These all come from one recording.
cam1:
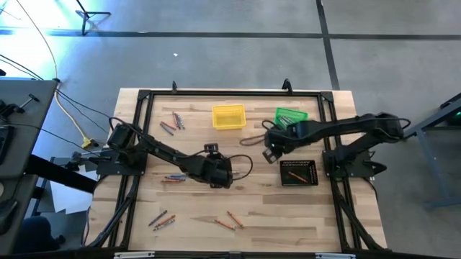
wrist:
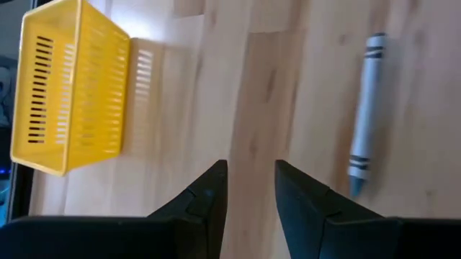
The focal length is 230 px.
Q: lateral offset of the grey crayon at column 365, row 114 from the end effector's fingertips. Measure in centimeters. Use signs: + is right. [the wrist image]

+6.3

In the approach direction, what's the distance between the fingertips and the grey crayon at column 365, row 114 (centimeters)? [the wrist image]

2.6

